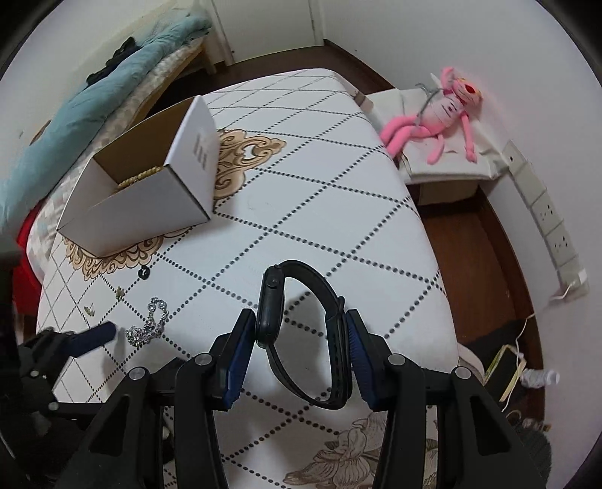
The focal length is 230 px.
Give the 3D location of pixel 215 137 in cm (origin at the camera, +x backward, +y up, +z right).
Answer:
(-21.7, 12.9, -9.1)

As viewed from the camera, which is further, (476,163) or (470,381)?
(476,163)

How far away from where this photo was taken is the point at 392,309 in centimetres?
13.9

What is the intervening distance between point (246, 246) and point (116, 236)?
0.468 ft

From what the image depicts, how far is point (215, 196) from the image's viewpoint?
0.20 meters

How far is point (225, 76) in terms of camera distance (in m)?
1.39

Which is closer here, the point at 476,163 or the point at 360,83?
the point at 476,163

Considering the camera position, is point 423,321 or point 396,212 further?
point 396,212

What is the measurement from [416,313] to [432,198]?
541mm

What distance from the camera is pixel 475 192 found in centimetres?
53.8

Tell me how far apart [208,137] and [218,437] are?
26.0 cm

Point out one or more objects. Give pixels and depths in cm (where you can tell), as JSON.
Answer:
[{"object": "white checked tablecloth", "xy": [339, 233], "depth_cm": 16.7}, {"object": "pink plush toy", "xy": [440, 113], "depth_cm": 47.8}, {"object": "teal blanket", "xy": [75, 113]}, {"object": "black smartwatch", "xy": [301, 331], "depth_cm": 14.3}]

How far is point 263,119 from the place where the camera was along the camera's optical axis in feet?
0.81

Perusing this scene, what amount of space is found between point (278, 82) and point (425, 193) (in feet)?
1.49

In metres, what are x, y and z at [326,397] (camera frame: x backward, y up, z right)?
(-0.123, -0.086, 0.016)

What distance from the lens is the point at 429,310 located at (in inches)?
5.23

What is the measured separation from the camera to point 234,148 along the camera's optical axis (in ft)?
0.75

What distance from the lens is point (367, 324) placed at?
5.42 inches
